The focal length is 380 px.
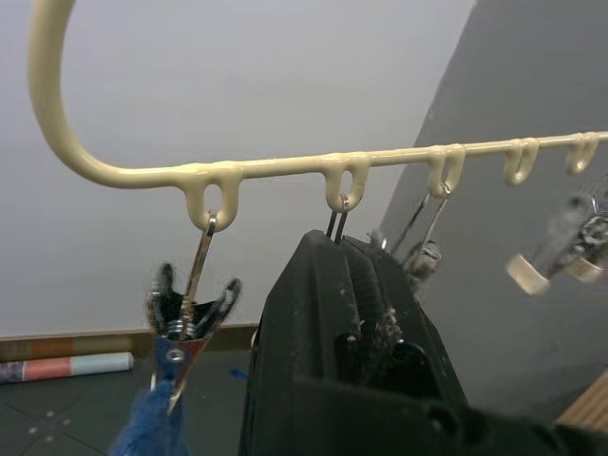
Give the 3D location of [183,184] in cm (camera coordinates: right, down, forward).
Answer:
(-2.9, -1.0, 9.4)

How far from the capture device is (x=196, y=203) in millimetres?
99

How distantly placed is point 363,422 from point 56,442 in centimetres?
94.7

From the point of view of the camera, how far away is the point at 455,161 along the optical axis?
0.13 meters

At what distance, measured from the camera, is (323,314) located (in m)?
0.07

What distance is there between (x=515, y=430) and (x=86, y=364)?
3.240 feet

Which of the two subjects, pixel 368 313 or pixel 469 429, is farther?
pixel 368 313

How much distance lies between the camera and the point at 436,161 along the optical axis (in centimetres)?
11.5

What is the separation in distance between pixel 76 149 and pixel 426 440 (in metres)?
0.09

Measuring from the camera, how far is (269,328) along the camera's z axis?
0.07 meters

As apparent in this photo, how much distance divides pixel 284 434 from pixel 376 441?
0.046 feet

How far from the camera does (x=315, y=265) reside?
3.04 inches

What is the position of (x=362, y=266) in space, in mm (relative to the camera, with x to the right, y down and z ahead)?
(13, 9, 81)

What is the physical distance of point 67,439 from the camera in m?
0.75

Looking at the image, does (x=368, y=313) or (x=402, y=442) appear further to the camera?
(x=368, y=313)

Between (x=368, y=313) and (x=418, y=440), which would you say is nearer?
(x=418, y=440)

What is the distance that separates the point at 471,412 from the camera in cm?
5.1

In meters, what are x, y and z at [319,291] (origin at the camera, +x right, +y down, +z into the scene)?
(0.003, 0.012, 0.071)

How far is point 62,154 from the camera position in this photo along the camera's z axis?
86 mm

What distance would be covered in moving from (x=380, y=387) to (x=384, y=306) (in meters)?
0.01
